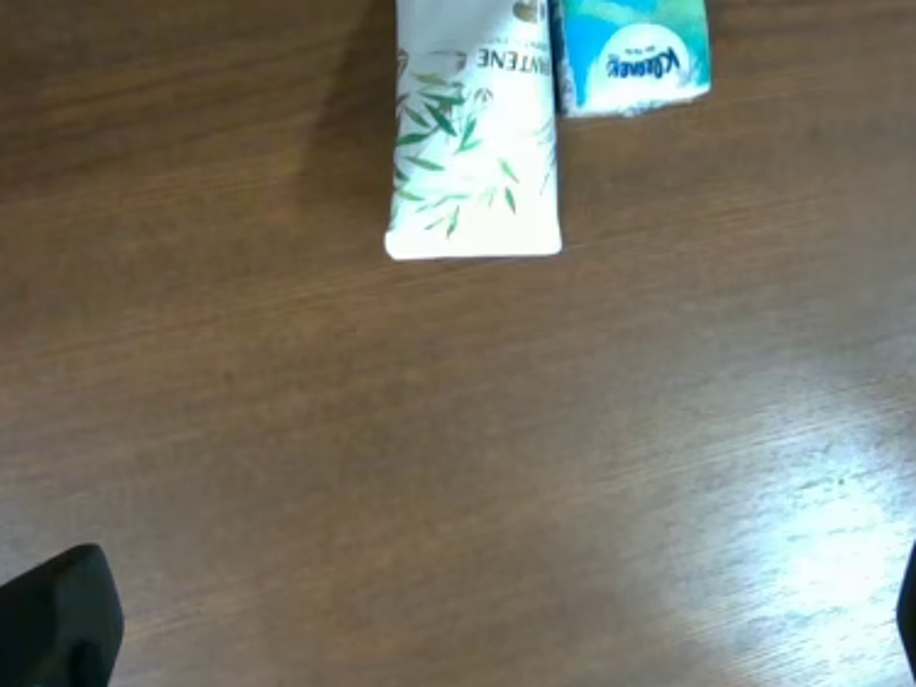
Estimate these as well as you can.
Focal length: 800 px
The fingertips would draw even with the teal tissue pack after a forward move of 0.228 meters.
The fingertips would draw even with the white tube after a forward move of 0.194 meters.
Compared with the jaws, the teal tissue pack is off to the right.
